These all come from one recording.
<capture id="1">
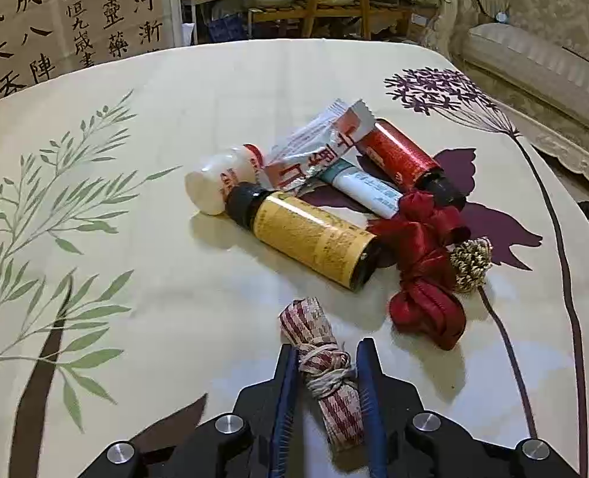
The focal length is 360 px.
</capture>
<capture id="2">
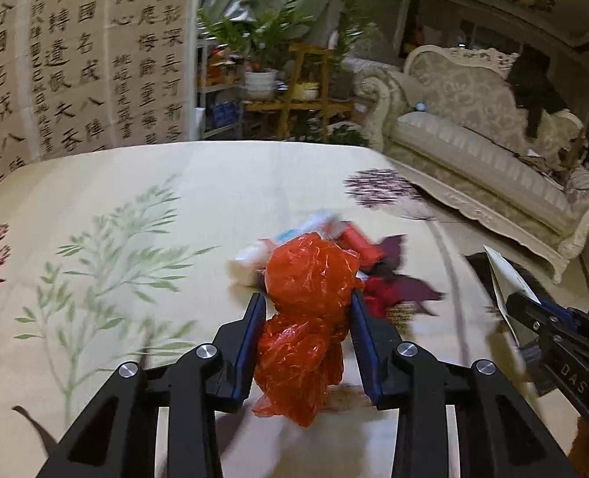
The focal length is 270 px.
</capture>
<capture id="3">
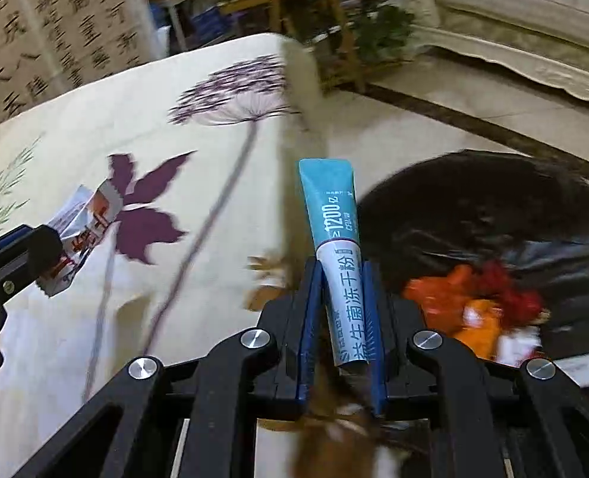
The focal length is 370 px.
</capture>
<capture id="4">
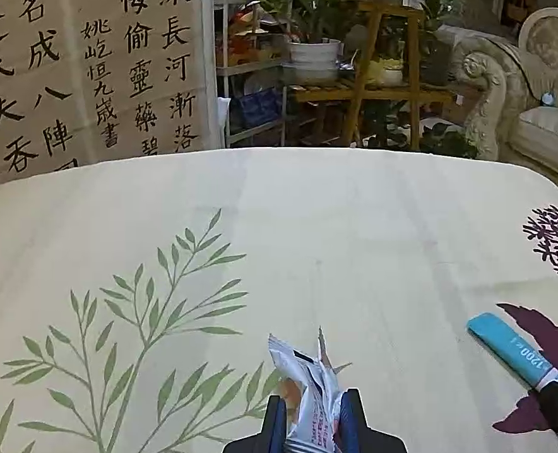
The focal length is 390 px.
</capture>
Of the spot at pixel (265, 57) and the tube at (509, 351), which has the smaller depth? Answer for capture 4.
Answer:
tube at (509, 351)
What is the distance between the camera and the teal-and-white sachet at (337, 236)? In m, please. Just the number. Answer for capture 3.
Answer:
0.131
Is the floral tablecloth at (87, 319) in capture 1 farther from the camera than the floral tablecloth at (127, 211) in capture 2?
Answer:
no
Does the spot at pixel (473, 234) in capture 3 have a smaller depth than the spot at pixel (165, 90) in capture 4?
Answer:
yes
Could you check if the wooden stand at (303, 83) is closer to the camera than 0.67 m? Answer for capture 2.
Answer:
no
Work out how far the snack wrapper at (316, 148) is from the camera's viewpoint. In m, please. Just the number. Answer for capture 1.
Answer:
0.179
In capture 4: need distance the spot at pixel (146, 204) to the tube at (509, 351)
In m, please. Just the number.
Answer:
0.260
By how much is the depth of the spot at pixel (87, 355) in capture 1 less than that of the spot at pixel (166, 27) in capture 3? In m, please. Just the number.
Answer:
0.880
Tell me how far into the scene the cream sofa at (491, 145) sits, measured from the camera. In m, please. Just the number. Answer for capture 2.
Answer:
1.233
